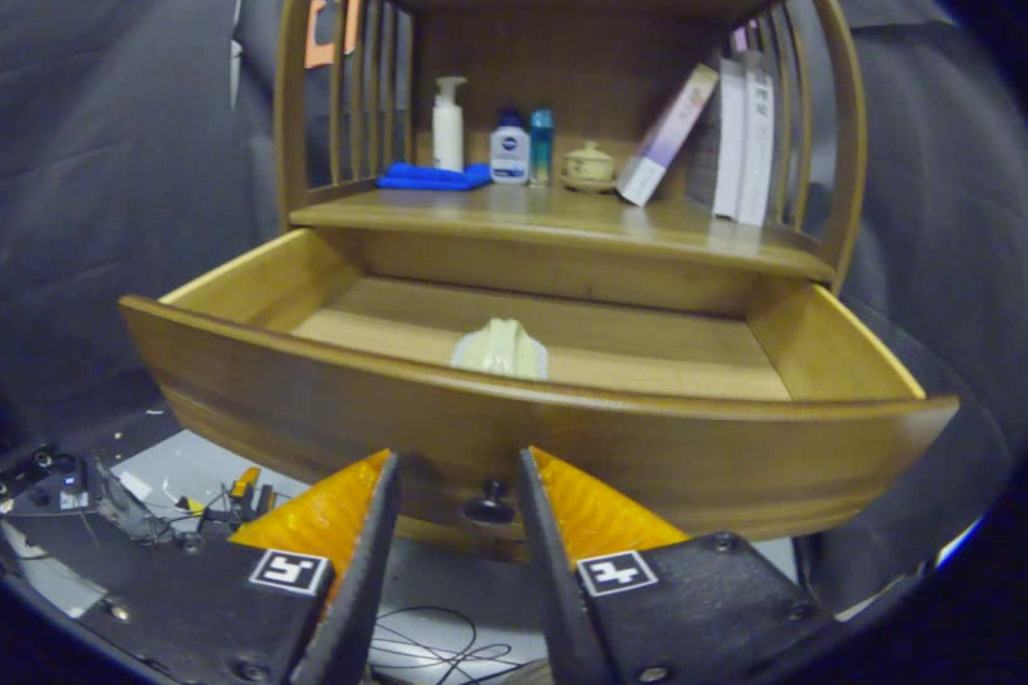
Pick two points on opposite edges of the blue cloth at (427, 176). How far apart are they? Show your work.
Physical size: about 15.8 cm
Opposite edges: (380, 176), (490, 178)
Size in the image = sqrt((490 - 380)^2 + (178 - 176)^2) = 110 px
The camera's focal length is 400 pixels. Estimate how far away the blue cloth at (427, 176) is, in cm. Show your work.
Depth = focal length * physical size / size in the image = 400 * 15.8 / 110 = 57.5 cm
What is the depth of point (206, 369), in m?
0.198
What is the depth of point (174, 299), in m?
0.242
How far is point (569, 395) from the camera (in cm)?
13.3
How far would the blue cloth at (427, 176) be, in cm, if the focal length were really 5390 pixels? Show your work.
Depth = focal length * physical size / size in the image = 5390 * 15.8 / 110 = 774.2 cm
